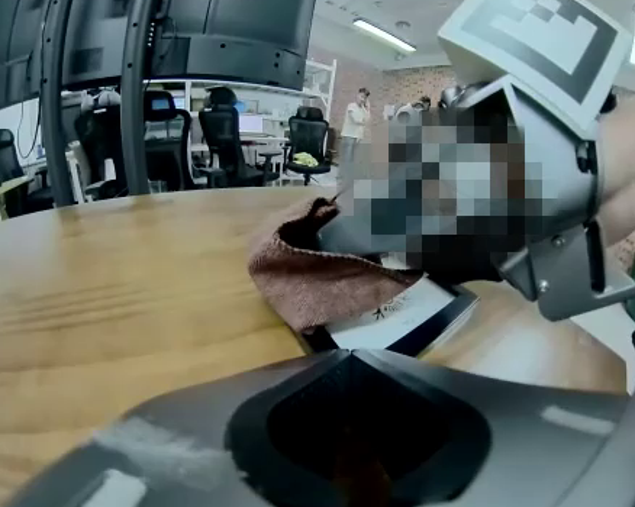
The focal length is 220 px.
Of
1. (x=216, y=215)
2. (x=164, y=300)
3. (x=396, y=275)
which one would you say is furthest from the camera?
(x=216, y=215)

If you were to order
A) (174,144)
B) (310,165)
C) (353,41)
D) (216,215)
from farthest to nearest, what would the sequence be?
(353,41)
(310,165)
(174,144)
(216,215)

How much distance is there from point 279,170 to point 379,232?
296.9 cm

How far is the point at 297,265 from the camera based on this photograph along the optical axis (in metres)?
0.14

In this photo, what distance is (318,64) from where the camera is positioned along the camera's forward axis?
2.48 m

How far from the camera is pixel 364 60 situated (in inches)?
125.29

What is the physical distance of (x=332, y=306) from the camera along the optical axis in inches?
5.27

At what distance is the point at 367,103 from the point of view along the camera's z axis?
314.4 cm

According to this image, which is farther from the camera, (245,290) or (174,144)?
(174,144)

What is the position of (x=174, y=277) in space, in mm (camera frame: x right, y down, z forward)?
(-126, 22, 179)

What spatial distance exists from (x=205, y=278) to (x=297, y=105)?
12.502 feet

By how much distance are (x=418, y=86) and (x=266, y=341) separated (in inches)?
183.08

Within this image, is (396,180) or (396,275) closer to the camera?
(396,180)

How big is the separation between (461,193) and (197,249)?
23.7 centimetres

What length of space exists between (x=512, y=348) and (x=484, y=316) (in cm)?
3.8

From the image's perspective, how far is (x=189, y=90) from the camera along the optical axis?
2.16 metres

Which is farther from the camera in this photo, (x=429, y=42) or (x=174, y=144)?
(x=429, y=42)

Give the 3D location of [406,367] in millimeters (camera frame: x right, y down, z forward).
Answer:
(30, 39, 67)

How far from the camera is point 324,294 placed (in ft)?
0.44

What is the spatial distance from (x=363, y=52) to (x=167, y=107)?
3.87m

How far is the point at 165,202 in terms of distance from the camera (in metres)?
0.33

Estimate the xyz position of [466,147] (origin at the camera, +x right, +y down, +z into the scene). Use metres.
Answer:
(0.071, -0.051, 0.084)

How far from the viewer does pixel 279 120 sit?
9.413 feet
